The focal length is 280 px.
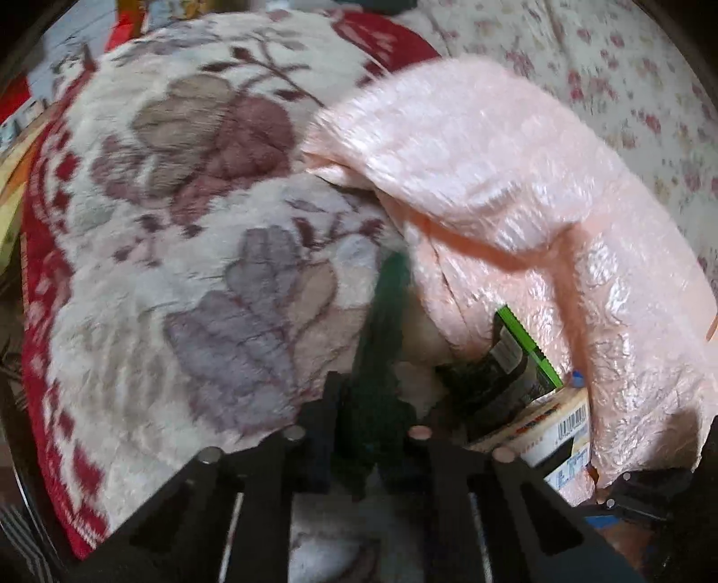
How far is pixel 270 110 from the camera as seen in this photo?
168 mm

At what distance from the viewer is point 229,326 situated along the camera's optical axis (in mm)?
134

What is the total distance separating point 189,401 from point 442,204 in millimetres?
155

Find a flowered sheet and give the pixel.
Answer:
[628, 90]

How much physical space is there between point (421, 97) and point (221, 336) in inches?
8.31

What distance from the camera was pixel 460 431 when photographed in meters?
0.134

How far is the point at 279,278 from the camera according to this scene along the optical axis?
0.155m

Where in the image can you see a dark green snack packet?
(387, 305)

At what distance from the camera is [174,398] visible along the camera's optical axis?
111mm

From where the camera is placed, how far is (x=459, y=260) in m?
0.154

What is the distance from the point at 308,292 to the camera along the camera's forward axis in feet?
0.519

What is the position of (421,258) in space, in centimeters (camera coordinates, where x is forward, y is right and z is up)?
(16.1, 4.0, 3.1)

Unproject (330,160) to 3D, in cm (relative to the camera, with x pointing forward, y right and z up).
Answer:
(20.3, -2.1, 12.2)

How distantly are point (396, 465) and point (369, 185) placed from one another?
184 millimetres

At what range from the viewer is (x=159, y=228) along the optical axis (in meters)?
0.164

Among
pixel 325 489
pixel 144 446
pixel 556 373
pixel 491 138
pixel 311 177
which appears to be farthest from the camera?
pixel 311 177

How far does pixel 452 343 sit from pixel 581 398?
8.8 cm

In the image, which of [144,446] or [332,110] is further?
[332,110]

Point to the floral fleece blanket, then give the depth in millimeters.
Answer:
(202,250), 143 millimeters

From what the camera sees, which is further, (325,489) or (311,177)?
(311,177)
